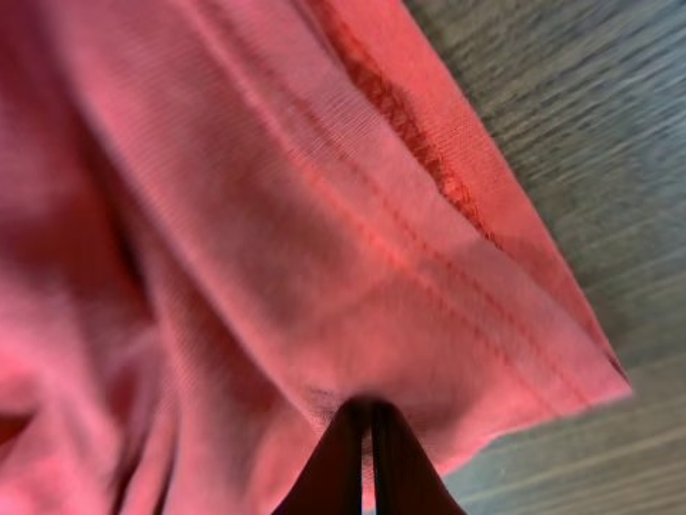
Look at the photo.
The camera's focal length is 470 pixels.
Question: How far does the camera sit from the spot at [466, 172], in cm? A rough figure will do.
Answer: 8 cm.

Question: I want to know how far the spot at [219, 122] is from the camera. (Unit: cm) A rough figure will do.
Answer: 8 cm.

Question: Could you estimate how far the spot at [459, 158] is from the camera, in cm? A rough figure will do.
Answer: 8 cm.

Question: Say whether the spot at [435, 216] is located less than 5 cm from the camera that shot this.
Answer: No.

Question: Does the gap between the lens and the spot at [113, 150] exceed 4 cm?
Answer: Yes.

